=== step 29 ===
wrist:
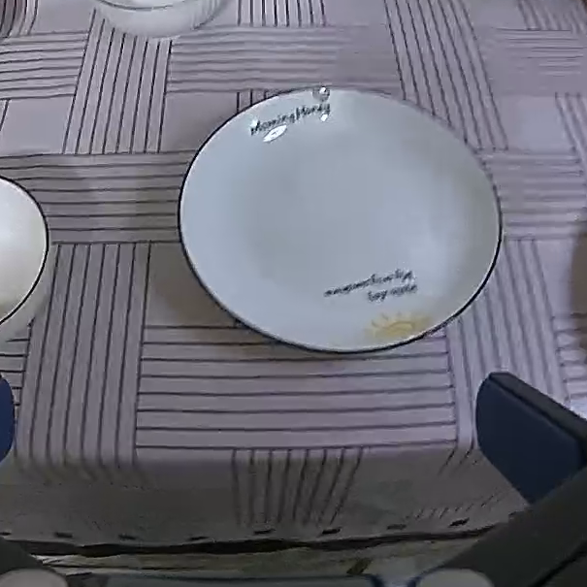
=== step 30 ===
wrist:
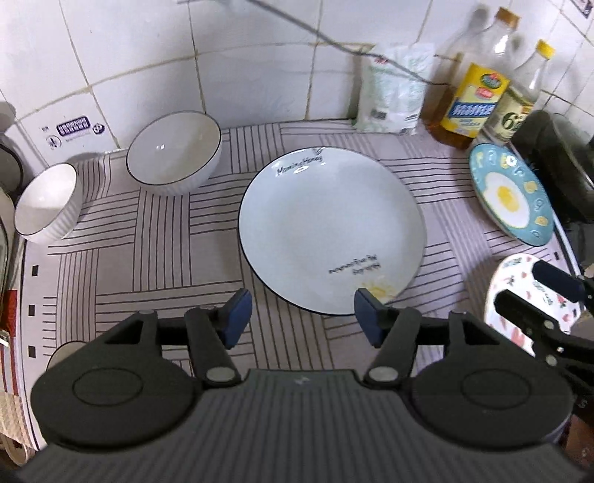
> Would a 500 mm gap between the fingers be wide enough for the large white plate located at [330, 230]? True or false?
True
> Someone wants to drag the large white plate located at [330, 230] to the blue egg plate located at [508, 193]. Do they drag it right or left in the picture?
Right
